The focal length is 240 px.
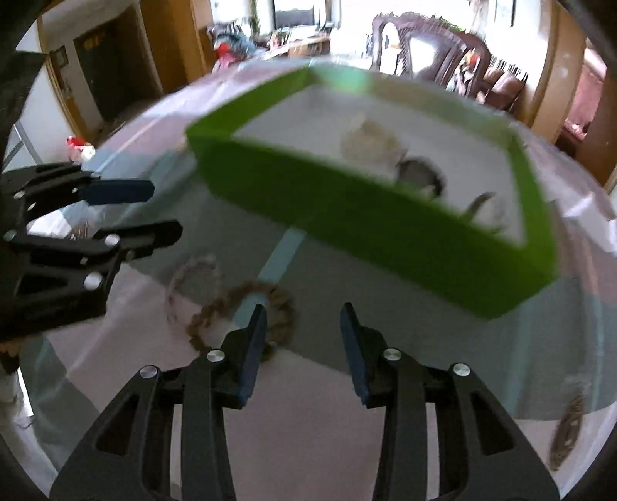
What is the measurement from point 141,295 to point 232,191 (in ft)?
0.378

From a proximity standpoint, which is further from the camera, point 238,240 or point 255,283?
point 238,240

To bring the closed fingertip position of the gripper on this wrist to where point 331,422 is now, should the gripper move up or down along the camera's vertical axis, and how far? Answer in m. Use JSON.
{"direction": "down", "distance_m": 0.063}

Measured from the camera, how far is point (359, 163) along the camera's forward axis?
221 mm

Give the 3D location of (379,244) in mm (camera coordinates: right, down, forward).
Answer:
(45, -5, 142)

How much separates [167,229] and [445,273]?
0.165m

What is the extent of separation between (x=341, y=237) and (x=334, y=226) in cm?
1.1

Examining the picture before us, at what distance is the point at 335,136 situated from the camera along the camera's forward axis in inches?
9.92

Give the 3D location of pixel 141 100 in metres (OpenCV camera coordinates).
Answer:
(-3.037, -2.803, 2.936)

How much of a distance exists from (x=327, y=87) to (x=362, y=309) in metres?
0.275

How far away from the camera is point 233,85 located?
0.406 meters

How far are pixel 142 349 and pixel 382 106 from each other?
0.347 meters

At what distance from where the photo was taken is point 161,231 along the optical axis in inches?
4.50

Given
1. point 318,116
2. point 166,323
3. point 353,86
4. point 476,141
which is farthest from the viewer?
point 318,116

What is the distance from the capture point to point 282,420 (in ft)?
0.374

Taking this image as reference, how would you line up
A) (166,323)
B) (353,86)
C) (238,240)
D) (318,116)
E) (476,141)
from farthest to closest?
(318,116), (353,86), (476,141), (238,240), (166,323)

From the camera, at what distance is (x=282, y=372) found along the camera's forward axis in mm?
130

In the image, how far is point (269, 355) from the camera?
5.35 inches

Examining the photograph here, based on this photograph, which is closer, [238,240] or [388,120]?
[238,240]

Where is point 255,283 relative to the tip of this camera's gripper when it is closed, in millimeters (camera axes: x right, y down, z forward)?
(-35, -15, 32)

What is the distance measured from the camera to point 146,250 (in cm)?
10.3

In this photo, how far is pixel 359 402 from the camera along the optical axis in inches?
4.64

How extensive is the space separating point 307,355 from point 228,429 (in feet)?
0.233

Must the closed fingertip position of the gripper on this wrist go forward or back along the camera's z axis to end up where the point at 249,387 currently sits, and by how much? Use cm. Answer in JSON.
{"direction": "back", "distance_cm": 5.4}

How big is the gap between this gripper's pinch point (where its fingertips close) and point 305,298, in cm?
2.7

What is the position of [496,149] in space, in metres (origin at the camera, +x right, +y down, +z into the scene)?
(0.225, -0.121, 0.193)

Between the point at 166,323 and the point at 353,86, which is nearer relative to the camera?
the point at 166,323
